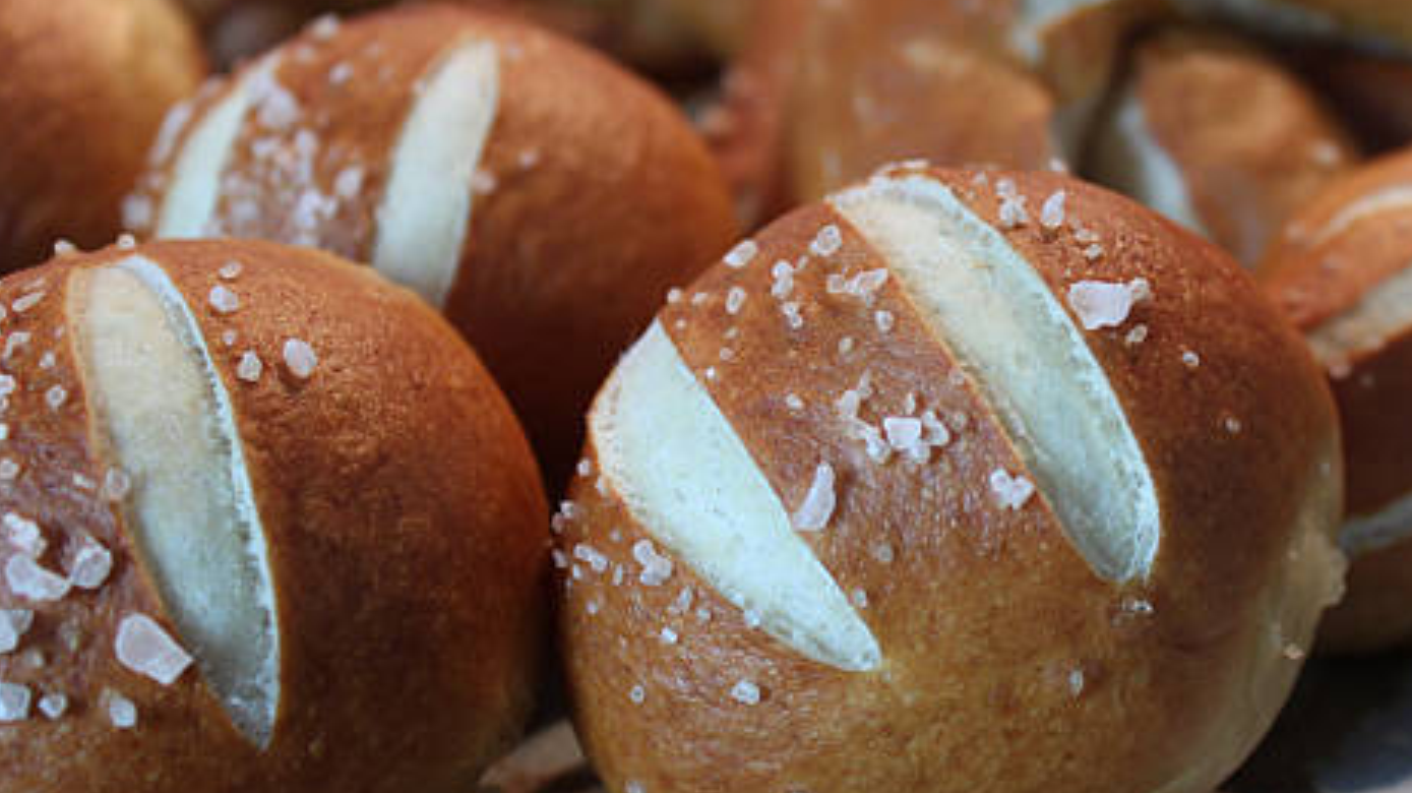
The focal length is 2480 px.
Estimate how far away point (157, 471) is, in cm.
19.2
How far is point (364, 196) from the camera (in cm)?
23.7
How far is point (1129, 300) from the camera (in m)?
0.20
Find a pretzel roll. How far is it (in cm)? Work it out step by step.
Position in the image: (946, 544)
Edge pixels: (599, 764), (1282, 324)
Apparent size = sqrt((1282 - 599)^2 + (764 - 324)^2) = 812 px
True size: about 6.5 cm
Depth = focal length * true size / apparent size = 2480 * 6.5 / 812 = 19.9 cm
